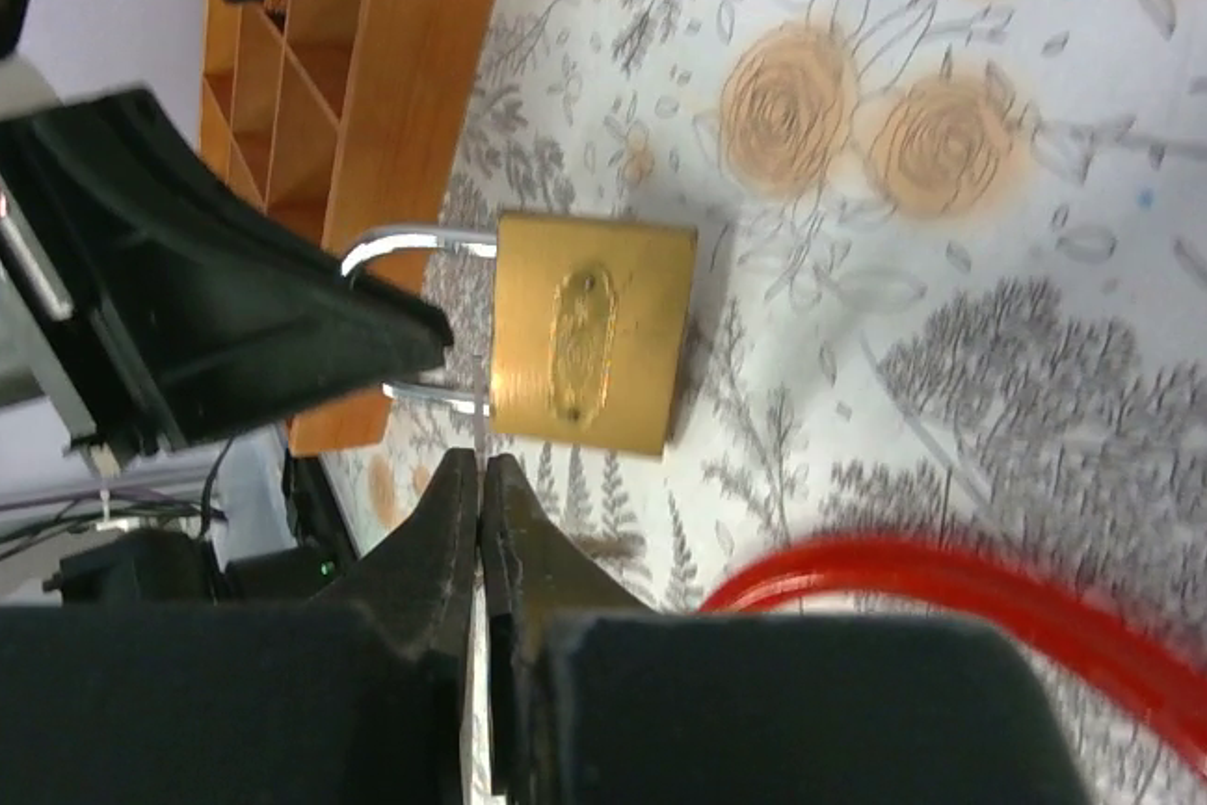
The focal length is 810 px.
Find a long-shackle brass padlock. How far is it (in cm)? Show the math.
Location: (594, 274)
Edges: (495, 427), (524, 214)
Size in the image = √((524 − 495)² + (427 − 214)²) = 215 px
True size ≈ 5.8 cm
Distance = focal length × true size / size in the image = 810 × 5.8 / 215 = 21.9 cm
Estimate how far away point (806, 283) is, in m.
0.187
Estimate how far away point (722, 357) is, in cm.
21.1
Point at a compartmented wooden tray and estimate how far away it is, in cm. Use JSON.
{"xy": [304, 136], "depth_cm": 38.3}
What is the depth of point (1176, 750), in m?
0.126
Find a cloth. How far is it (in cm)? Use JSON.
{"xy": [932, 99], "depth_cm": 15.7}
